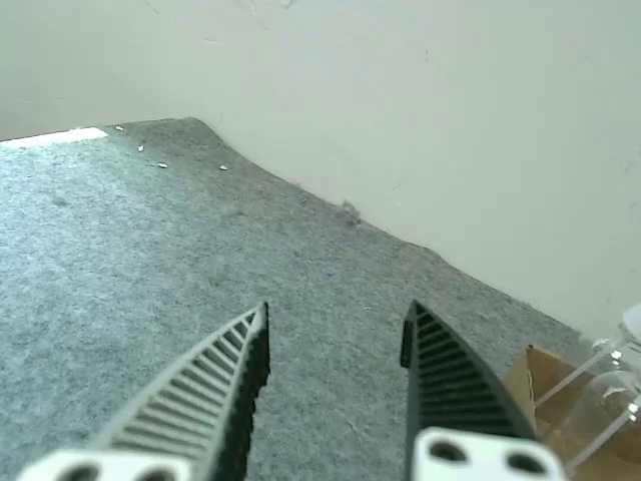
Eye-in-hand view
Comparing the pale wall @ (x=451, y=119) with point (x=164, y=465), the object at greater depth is the pale wall @ (x=451, y=119).
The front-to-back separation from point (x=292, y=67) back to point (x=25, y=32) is 0.18 metres.
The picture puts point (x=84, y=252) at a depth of 0.33 metres.
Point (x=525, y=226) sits 0.44 metres from the camera.
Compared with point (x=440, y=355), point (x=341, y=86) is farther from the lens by 0.37 metres.
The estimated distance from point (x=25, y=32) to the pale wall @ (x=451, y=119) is 0.64 metres.
